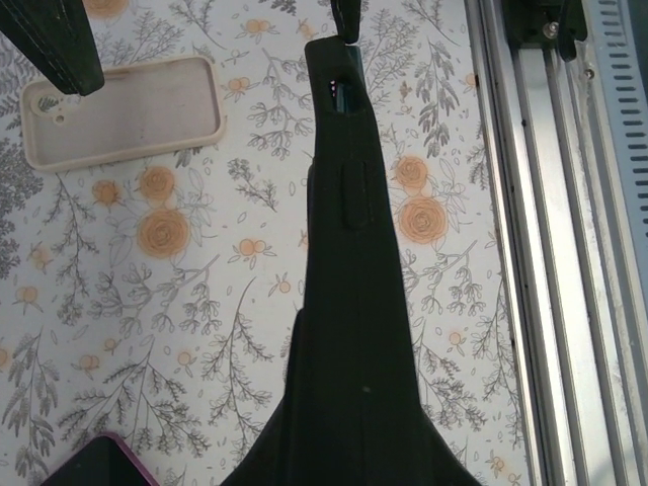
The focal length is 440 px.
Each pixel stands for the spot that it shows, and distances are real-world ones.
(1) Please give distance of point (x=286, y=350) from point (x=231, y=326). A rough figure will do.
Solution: ~4cm.
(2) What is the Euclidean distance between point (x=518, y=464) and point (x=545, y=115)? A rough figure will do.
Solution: ~28cm.
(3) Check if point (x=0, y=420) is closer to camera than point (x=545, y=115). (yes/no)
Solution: Yes.
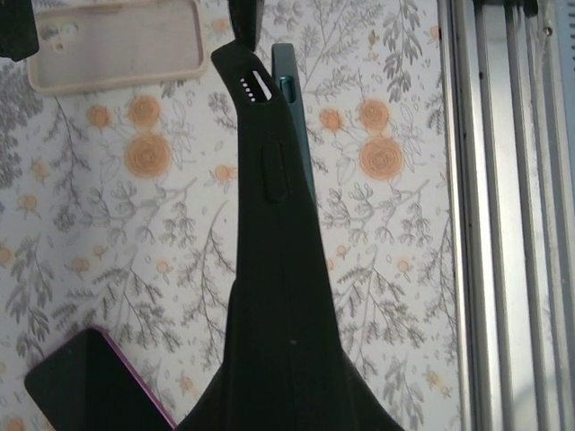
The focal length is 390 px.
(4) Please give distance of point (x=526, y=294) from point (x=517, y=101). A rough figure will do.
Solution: ~18cm.
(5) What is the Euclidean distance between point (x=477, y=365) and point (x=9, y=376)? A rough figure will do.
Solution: ~38cm.
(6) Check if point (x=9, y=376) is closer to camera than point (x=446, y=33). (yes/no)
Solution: Yes.
